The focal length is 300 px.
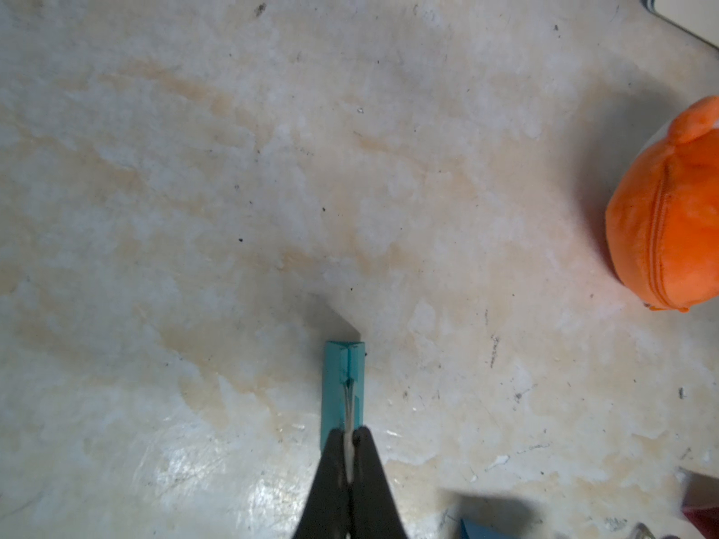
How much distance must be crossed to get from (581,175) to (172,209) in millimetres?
236

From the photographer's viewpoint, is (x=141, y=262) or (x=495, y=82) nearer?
(x=141, y=262)

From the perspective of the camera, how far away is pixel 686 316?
0.20 m

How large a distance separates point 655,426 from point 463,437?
0.13 meters

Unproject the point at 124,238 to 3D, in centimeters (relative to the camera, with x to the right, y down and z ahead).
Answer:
(-11.0, -1.4, 14.0)

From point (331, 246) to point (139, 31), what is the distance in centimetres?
14.0

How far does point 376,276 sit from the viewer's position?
0.16 metres

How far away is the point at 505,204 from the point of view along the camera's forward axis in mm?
179

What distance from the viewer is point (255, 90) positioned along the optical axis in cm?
15.8

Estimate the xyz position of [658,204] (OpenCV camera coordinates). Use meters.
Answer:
(0.137, -0.028, 0.140)

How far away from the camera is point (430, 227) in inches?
6.64

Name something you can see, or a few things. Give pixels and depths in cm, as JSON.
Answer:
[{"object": "teal clip", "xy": [342, 383], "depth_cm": 13.9}]

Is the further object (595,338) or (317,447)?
(595,338)

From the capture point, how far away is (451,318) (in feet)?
0.54

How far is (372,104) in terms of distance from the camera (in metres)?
0.17

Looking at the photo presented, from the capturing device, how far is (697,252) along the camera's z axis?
138 mm

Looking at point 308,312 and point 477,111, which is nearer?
point 308,312

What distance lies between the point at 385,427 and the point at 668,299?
0.518ft
